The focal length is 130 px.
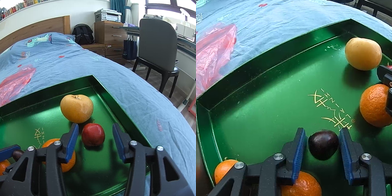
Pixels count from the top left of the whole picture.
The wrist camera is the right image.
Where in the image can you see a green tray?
(212, 124)

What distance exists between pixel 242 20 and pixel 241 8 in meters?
0.219

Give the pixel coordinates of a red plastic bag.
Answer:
(200,68)

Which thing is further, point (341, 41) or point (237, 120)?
point (341, 41)

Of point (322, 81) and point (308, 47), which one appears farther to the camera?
point (308, 47)

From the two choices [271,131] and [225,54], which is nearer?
[271,131]

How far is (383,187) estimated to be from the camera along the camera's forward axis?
0.043m

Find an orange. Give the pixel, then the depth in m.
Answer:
(300, 195), 0.074 m

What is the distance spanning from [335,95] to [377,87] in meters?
0.056

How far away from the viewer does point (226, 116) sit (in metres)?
0.167

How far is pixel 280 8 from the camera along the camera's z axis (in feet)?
1.224

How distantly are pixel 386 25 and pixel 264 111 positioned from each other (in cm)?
32.2

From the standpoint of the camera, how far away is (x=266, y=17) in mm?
333

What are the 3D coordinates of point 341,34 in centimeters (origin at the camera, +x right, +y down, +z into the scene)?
(8.7, -12.4, 22.0)

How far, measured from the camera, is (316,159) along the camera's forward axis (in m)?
0.119

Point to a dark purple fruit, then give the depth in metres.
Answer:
(323, 143), 0.101 metres

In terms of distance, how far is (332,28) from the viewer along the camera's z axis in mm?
201

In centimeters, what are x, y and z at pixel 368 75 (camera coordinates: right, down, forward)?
(10.3, -3.3, 16.3)

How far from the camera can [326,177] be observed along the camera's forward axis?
10.8 centimetres

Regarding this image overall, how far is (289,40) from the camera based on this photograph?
0.181 metres

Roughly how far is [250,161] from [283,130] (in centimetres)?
5.3
